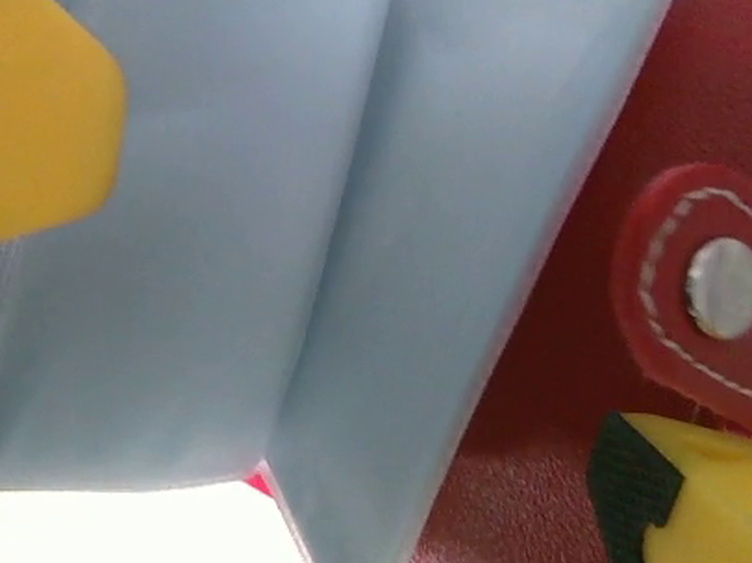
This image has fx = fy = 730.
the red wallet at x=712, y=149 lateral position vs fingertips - 5 cm right
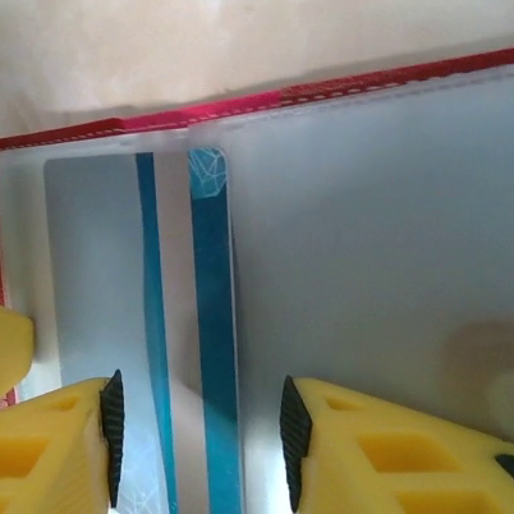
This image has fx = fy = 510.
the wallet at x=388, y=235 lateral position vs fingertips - 3 cm right
